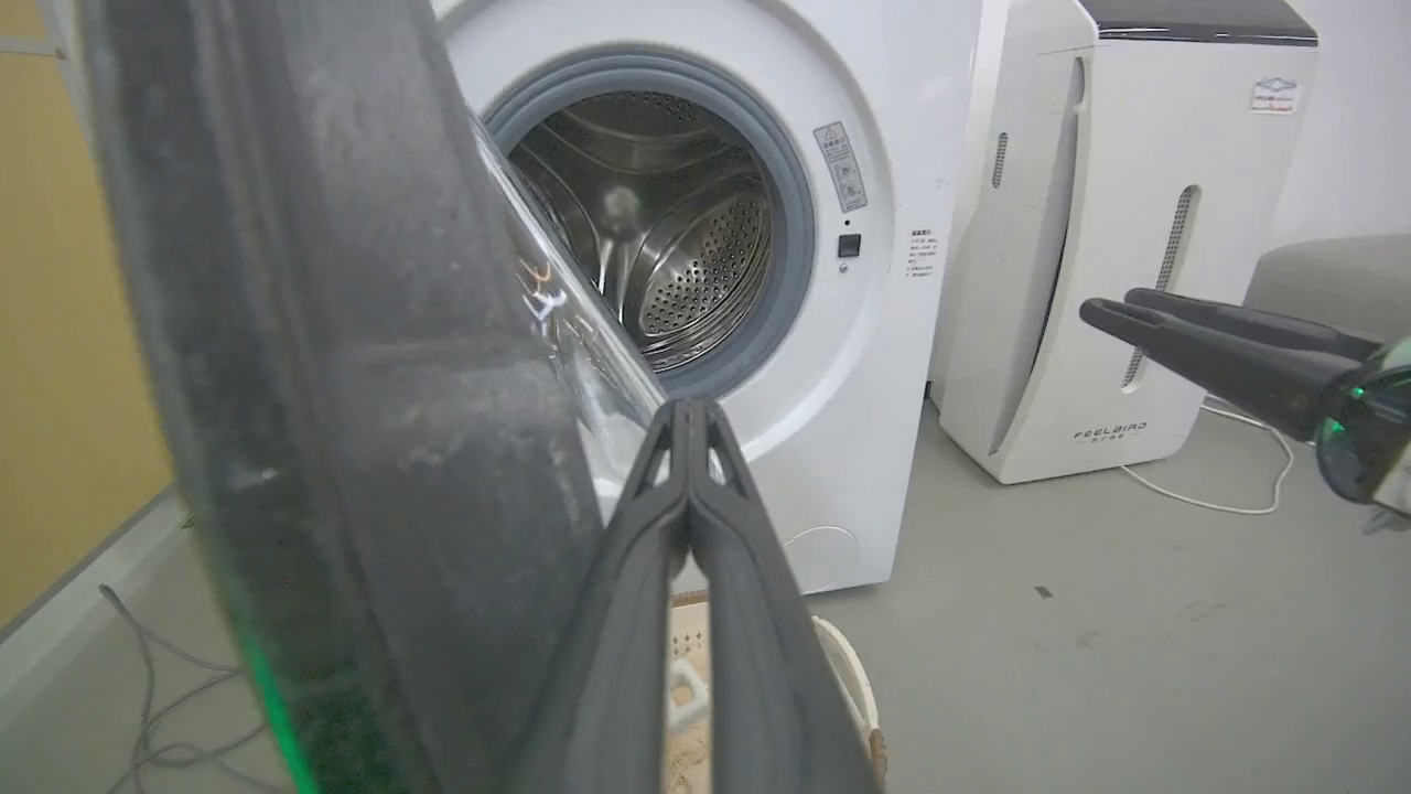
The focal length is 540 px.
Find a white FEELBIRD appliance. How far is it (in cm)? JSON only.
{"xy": [1153, 86], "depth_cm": 63.0}
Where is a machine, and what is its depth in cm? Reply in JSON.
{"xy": [762, 301], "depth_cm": 56.0}
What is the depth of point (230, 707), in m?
0.603
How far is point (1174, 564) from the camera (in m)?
0.755
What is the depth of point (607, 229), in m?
0.844
